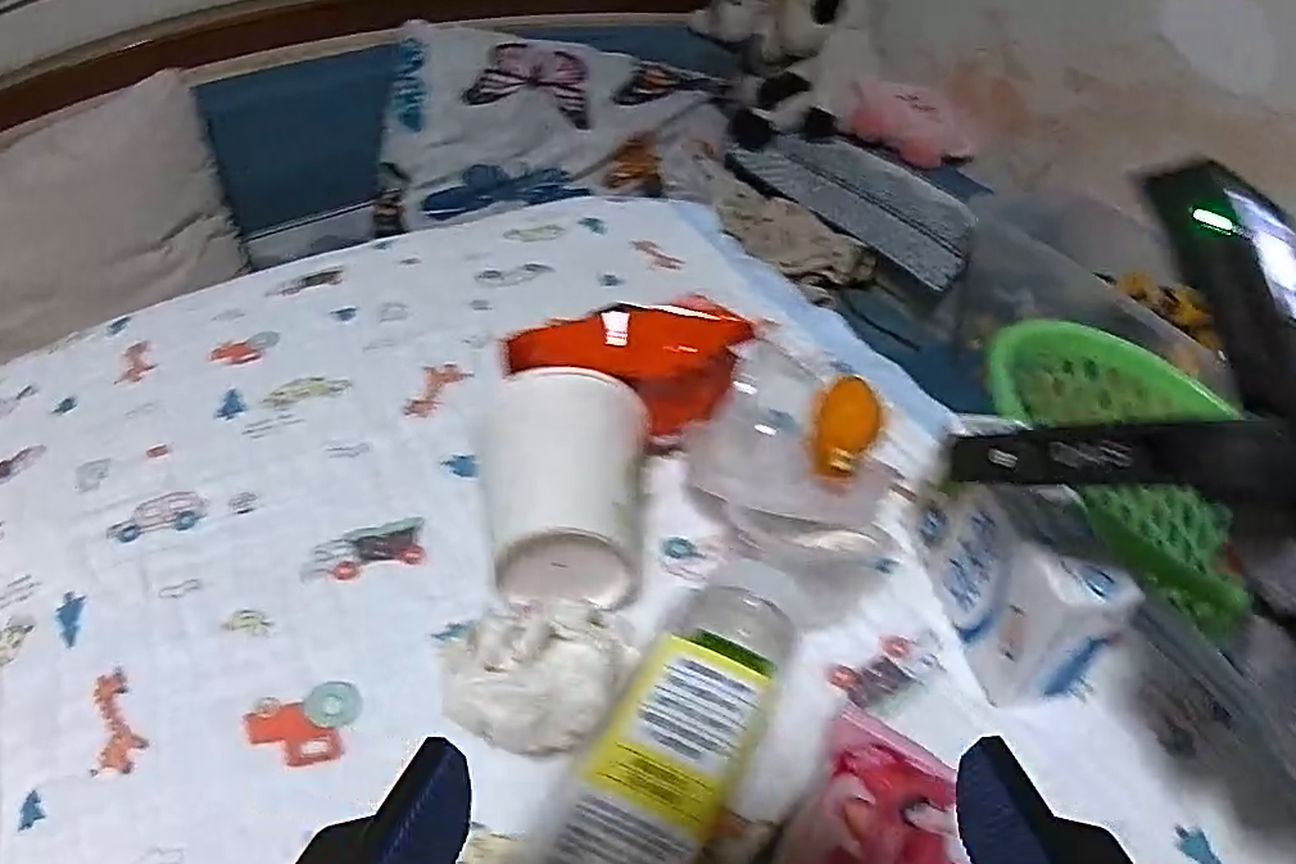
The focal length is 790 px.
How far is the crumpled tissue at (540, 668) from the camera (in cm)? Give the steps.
Actual span ≈ 4.6 cm
Edges: (539, 609), (542, 756)
Span in the image = √((542 − 539)² + (756 − 609)²) = 147 px
Depth = focal length × actual span ÷ span in the image = 790 × 4.6 ÷ 147 = 24.7 cm
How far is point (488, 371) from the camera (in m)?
0.424
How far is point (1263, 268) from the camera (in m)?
0.171
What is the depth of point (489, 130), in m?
1.061
